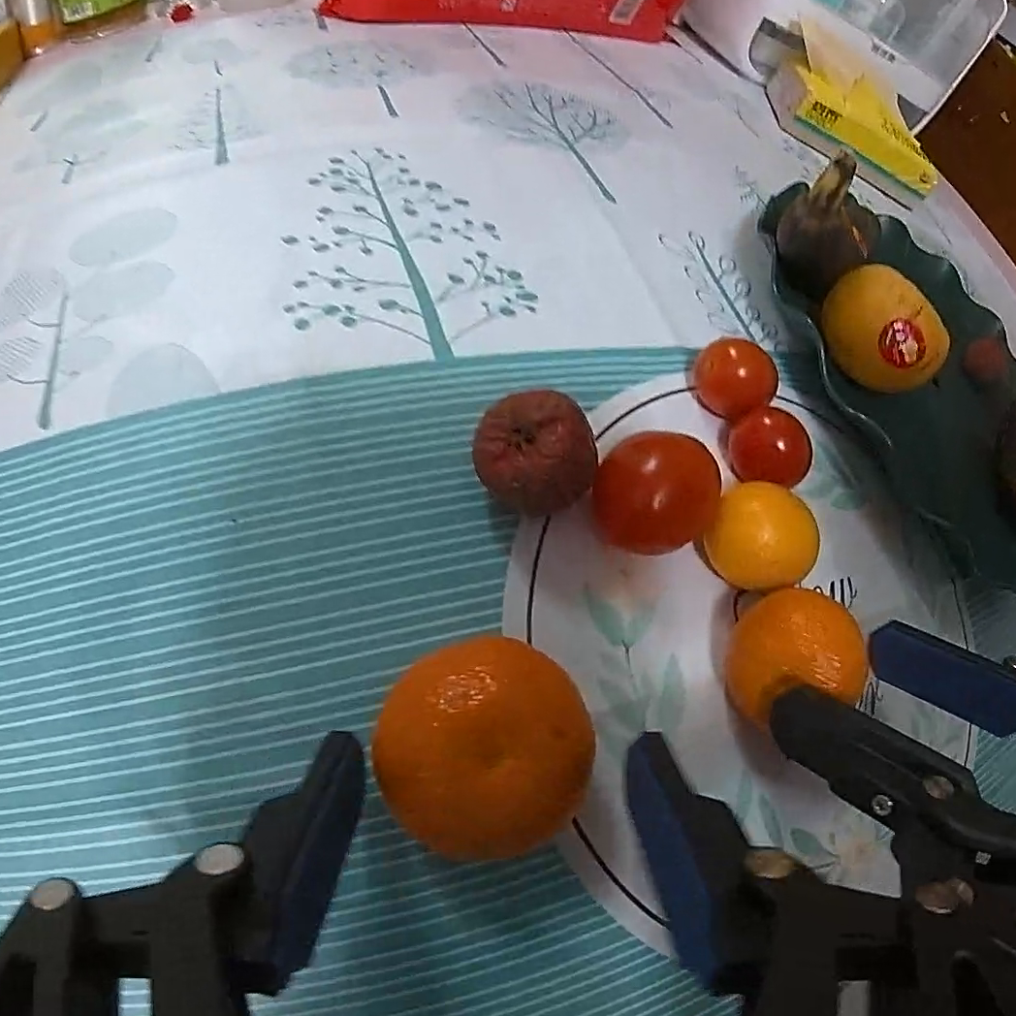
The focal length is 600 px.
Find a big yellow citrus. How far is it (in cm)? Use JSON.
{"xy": [483, 737], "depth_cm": 10.5}
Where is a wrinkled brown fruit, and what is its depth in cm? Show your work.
Pixel: (531, 453)
Opposite edges: (514, 394), (553, 512)
Apparent size = √((553 − 514)² + (512 − 394)²) = 124 px
Real size ≈ 3.1 cm
Depth = focal length × real size ÷ apparent size = 600 × 3.1 ÷ 124 = 15.0 cm
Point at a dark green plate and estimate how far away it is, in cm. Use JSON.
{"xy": [930, 435], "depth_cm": 20.9}
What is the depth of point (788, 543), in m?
0.146
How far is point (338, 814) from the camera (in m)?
0.094
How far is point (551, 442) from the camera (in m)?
0.138
